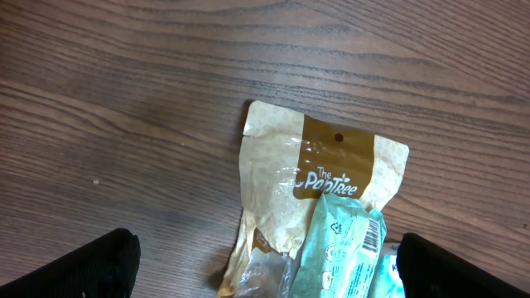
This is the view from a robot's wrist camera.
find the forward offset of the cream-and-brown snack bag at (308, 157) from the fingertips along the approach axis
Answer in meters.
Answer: approx. 0.107m
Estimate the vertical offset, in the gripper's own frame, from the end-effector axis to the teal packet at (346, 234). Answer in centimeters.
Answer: down by 7.3cm
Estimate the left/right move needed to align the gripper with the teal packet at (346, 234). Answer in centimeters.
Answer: right by 6.1cm
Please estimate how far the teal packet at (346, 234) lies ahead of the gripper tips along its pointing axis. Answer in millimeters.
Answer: approx. 82mm
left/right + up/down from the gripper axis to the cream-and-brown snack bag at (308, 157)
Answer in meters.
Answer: right by 0.032m, down by 0.021m
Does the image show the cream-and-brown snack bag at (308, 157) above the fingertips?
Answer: yes
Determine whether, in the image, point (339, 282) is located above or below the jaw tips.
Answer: below
